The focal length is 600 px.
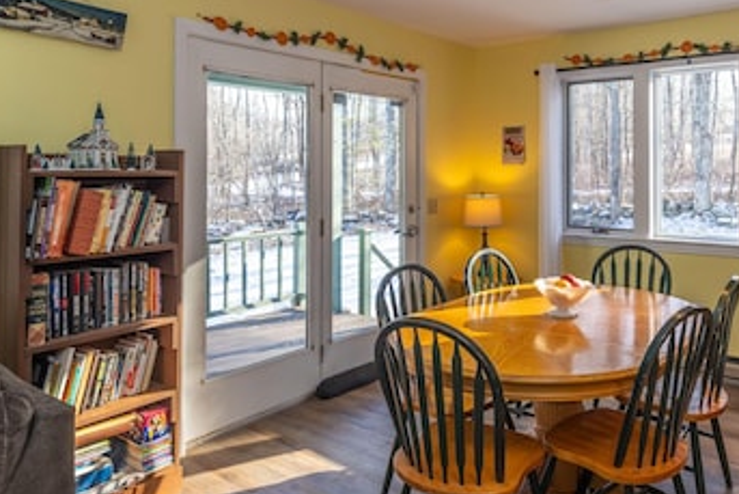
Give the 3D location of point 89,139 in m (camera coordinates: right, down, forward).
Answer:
(-1.10, -0.45, 2.58)

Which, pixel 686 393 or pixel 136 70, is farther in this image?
pixel 136 70

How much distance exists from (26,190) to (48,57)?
650 mm

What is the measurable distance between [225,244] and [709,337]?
2474 mm

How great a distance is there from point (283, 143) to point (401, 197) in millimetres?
1107

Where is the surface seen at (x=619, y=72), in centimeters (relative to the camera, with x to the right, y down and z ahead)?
(180, -125, 402)

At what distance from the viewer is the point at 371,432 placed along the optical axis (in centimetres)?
331

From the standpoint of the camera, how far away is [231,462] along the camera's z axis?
310 cm

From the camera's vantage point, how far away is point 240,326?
142 inches

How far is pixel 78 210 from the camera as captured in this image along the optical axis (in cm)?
247

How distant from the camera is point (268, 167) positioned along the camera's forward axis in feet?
11.7

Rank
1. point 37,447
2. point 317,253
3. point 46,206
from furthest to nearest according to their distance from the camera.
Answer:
point 317,253 > point 46,206 > point 37,447

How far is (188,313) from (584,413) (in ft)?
6.56

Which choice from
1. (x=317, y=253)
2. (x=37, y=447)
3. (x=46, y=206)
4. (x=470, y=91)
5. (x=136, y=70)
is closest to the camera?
(x=37, y=447)

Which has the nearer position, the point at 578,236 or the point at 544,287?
the point at 544,287

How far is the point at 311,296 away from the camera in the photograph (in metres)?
3.85

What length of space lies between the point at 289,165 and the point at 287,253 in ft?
1.75

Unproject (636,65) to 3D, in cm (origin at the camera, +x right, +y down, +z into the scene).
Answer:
(189, -128, 393)

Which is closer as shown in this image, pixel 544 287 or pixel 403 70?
pixel 544 287

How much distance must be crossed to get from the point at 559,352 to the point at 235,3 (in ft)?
8.18

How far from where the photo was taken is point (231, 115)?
3366 mm

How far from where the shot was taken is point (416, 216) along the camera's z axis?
4472mm

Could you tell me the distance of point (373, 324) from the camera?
4.30 m
